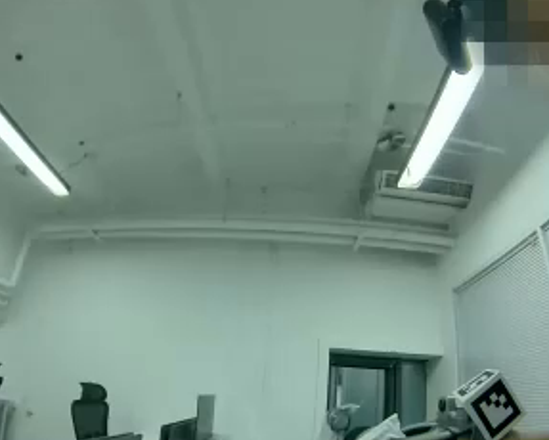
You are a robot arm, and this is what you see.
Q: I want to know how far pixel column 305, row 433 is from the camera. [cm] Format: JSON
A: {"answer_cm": 214.4}
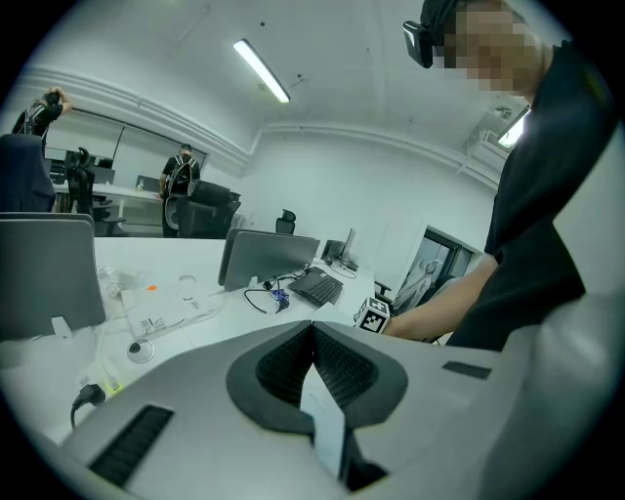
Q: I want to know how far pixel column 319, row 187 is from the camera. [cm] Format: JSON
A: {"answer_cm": 270.9}
